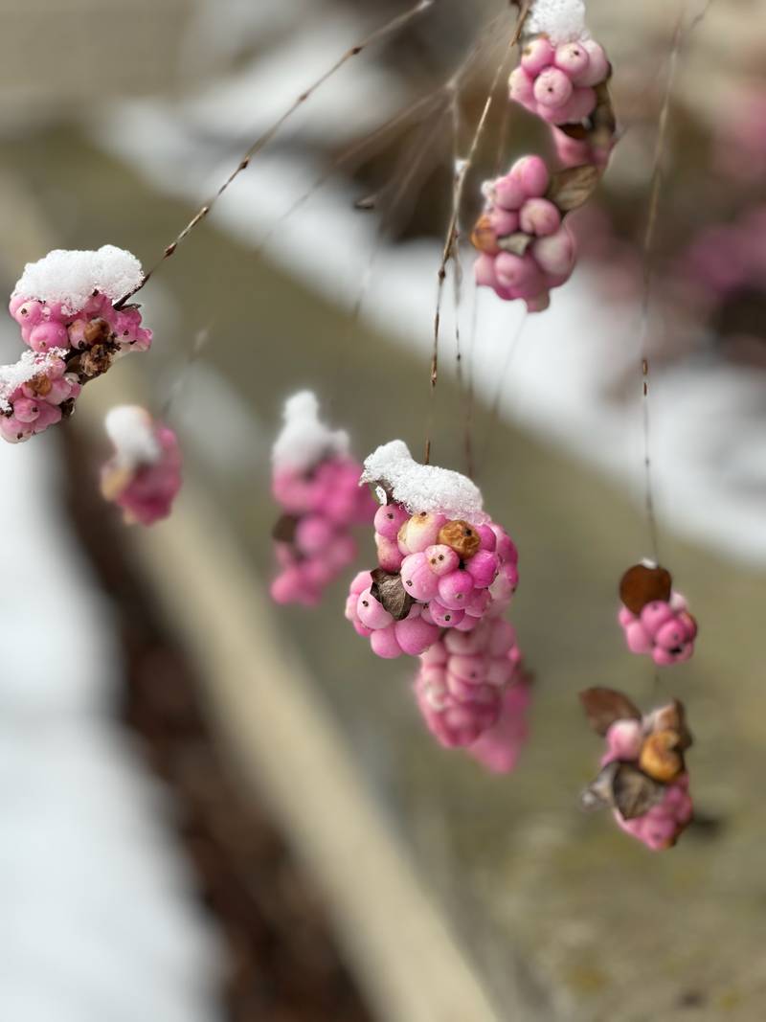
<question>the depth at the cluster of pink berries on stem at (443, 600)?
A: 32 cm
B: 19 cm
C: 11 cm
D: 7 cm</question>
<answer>A</answer>
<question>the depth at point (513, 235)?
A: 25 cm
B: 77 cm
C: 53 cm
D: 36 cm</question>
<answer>D</answer>
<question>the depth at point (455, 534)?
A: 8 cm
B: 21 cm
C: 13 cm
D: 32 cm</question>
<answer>D</answer>
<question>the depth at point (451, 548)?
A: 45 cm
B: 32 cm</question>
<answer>B</answer>
